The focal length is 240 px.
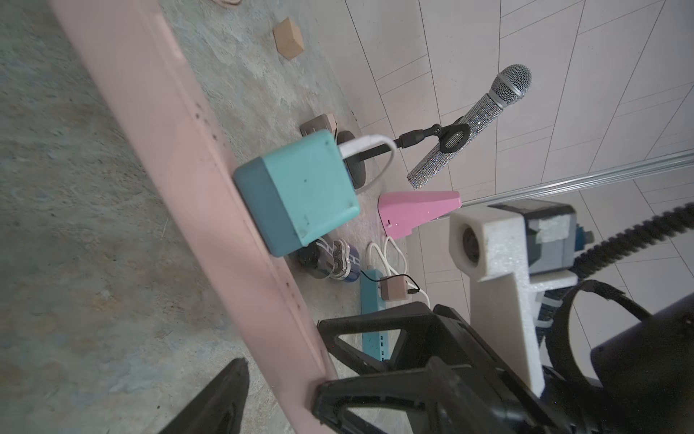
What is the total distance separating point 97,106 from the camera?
0.141m

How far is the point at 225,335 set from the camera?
175 millimetres

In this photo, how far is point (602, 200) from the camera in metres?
0.777

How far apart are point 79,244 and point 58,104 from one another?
7.1 centimetres

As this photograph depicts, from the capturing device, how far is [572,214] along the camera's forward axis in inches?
4.93

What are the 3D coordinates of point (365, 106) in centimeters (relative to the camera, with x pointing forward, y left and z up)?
(63.6, -7.5, 29.8)

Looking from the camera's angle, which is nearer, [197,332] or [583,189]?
[197,332]

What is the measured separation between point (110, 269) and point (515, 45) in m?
0.733

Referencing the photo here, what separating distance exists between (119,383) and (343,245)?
0.248m

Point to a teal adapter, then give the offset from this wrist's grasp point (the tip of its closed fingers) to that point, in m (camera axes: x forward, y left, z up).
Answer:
(300, 195), offset (0.001, 0.015, 0.062)

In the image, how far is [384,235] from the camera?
0.638m

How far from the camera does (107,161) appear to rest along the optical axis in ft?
0.461

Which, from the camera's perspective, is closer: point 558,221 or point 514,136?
point 558,221

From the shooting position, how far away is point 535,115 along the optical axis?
632 mm

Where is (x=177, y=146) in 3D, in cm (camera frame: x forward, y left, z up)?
(8.3, 5.5, 2.6)

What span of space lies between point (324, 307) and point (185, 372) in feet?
0.569

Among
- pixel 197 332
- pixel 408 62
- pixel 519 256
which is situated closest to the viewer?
pixel 519 256

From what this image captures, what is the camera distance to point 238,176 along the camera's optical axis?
93 mm

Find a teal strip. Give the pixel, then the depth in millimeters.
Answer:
(370, 295), 423 millimeters
